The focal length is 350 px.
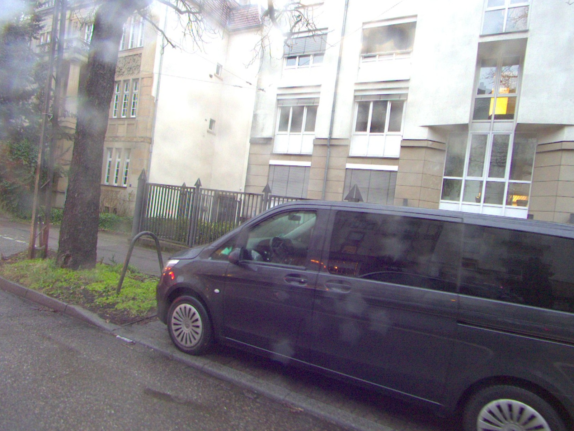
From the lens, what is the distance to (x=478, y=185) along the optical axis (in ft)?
45.9

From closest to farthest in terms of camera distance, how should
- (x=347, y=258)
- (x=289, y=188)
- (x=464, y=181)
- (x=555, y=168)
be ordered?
(x=347, y=258), (x=555, y=168), (x=464, y=181), (x=289, y=188)

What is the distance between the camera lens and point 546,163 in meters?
11.7

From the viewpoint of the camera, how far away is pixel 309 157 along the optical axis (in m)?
15.6

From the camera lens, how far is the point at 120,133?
21.8m

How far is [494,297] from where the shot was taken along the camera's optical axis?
8.43ft

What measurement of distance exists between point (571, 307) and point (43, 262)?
7.83 meters

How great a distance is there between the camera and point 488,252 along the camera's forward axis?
8.85ft

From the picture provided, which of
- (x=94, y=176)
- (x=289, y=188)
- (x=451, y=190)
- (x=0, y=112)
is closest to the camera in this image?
(x=94, y=176)

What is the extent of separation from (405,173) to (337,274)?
11.3m

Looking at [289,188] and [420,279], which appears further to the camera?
[289,188]

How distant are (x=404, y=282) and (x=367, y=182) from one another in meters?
11.8

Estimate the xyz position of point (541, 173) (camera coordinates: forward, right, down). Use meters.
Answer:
(11.75, 8.61, -1.37)

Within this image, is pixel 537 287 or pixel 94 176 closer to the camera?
pixel 537 287

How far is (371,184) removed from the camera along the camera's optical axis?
559 inches

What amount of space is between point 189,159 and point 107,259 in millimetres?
16004

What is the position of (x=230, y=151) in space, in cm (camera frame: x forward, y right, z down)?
(2523, -395, -437)

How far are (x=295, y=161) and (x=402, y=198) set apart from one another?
5019 mm

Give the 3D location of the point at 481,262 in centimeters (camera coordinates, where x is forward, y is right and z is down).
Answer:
(271, 151, 35)

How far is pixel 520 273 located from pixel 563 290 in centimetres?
27

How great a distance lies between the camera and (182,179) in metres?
23.4

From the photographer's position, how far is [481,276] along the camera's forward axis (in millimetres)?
2682

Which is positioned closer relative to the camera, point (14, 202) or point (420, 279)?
point (420, 279)
